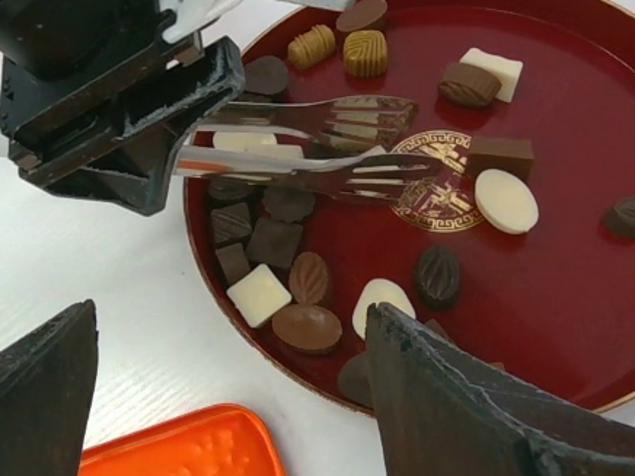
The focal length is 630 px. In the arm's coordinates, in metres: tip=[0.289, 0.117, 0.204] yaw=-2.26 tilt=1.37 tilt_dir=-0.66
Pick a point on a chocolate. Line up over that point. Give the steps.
Chocolate: pixel (305, 322)
Spot straight below the gripper: (296, 451)
Error right in the picture ≈ 0.009 m
Error up in the picture ≈ 0.062 m
Picture right, in the arm's axes = (cos(yaw), sin(yaw)) = (cos(-2.26), sin(-2.26)) = (-0.636, -0.772)
Picture up, in the arm's axes = (-sin(yaw), cos(yaw)) = (0.772, -0.636)
Move = error right × picture right + error up × picture up = 0.009 × (-0.636, -0.772) + 0.062 × (0.772, -0.636) = (0.042, -0.046) m
Target = tip + move = (0.289, 0.117) + (0.042, -0.046) = (0.331, 0.071) m
Length of the move = √(0.042² + (-0.046)²) = 0.062 m
Lined up before the move (within 0.02 m)? 0.062 ≥ 0.02, so no
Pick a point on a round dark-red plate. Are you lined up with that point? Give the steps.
Round dark-red plate: pixel (592, 307)
Spot straight below the gripper: (296, 451)
Error right in the picture ≈ 0.156 m
Error up in the picture ≈ 0.065 m
Picture right, in the arm's axes = (cos(yaw), sin(yaw)) = (cos(-2.26), sin(-2.26)) = (-0.636, -0.772)
Picture up, in the arm's axes = (-sin(yaw), cos(yaw)) = (0.772, -0.636)
Move = error right × picture right + error up × picture up = 0.156 × (-0.636, -0.772) + 0.065 × (0.772, -0.636) = (-0.049, -0.162) m
Target = tip + move = (0.289, 0.117) + (-0.049, -0.162) = (0.240, -0.045) m
Length of the move = √((-0.049)² + (-0.162)²) = 0.169 m
Lined up (within 0.02 m)? 0.169 ≥ 0.02, so no
